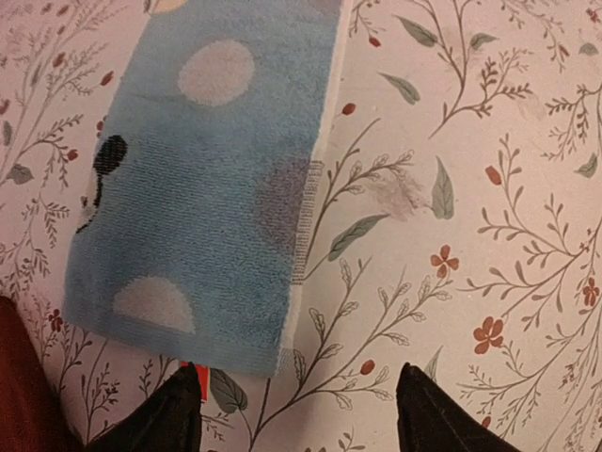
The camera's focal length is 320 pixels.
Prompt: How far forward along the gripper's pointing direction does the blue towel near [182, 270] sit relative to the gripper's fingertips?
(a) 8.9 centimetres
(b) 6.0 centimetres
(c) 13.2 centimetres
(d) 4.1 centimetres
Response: b

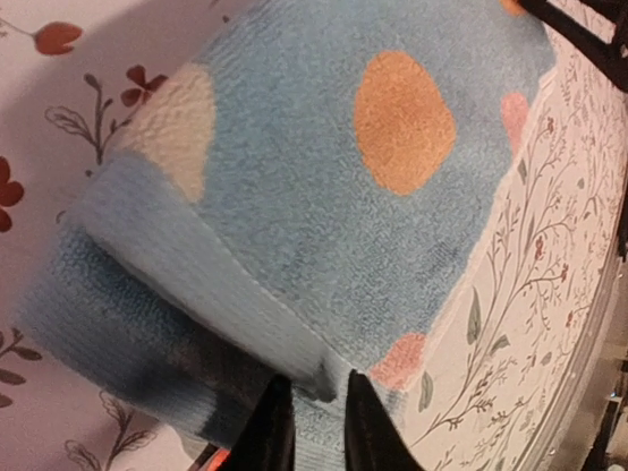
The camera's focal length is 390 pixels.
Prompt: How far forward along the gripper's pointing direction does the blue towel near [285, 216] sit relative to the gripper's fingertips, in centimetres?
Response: 2.1 centimetres.

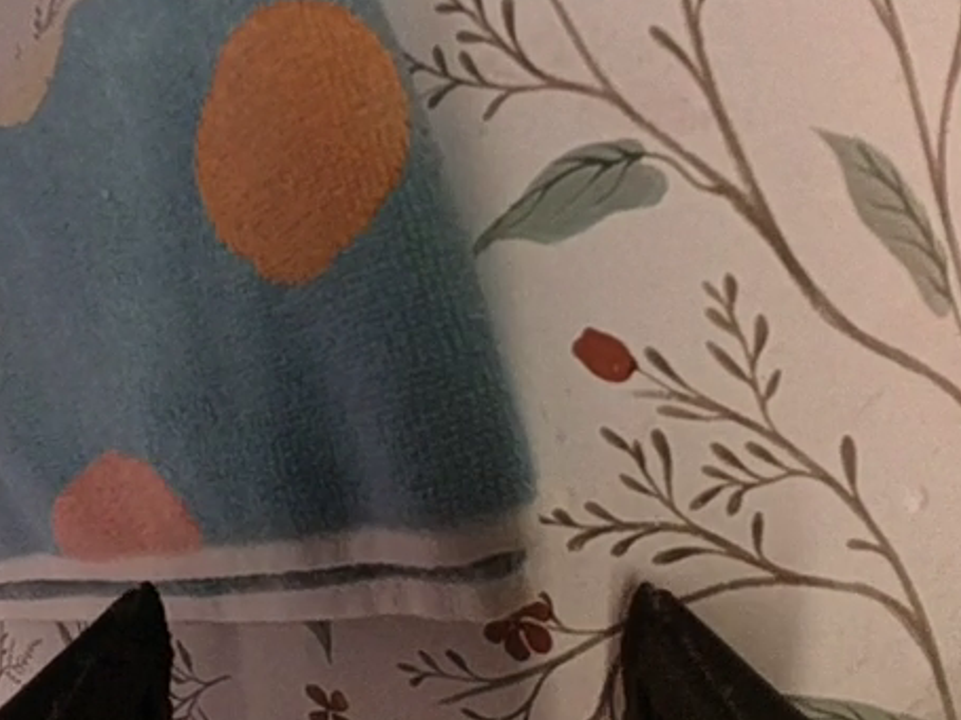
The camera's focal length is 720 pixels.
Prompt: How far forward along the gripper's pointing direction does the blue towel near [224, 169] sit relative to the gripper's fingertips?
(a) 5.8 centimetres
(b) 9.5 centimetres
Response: a

